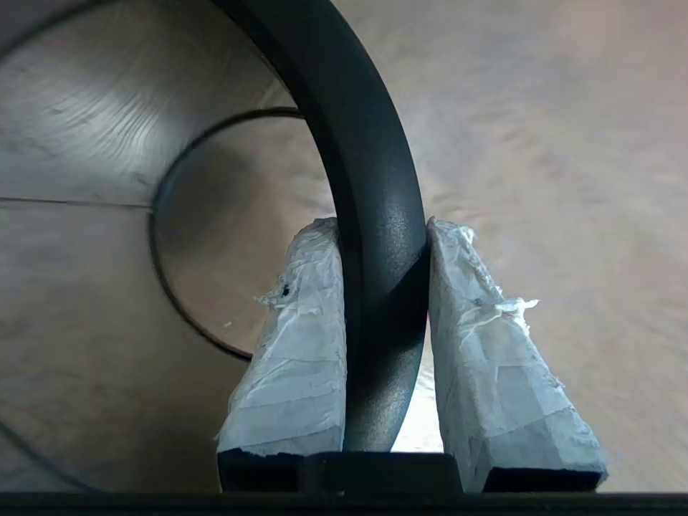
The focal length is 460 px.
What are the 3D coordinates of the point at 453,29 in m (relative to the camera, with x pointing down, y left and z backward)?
(-0.317, -0.152, -0.641)

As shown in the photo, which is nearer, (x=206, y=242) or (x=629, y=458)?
(x=206, y=242)

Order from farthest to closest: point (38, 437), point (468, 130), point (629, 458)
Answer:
point (629, 458) → point (468, 130) → point (38, 437)

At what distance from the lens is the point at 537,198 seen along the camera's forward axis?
27.39 inches

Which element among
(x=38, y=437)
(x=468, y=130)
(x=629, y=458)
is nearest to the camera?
(x=38, y=437)

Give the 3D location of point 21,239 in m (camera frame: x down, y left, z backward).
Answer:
(-0.020, 0.338, -0.481)

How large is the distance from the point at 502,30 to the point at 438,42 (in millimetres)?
108

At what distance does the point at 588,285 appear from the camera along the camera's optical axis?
73.8 centimetres

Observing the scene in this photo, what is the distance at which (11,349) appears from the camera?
0.480 m

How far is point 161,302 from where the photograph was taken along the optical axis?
0.529 m

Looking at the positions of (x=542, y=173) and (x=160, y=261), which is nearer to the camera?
(x=160, y=261)

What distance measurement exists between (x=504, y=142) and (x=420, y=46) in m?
0.181

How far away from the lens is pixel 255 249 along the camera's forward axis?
0.557 m

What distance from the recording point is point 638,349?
2.570 ft

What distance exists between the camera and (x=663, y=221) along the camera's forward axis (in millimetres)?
782

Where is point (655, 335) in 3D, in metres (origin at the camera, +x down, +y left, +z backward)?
(0.135, -0.541, -0.796)

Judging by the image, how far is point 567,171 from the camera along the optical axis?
71.1 centimetres

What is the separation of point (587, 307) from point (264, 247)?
0.527 m

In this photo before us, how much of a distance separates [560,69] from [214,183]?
54.2 cm

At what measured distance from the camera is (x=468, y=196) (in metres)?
0.657

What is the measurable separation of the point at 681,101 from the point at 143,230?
2.877ft

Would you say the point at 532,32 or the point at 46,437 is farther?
the point at 532,32

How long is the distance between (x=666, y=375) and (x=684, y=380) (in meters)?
0.050
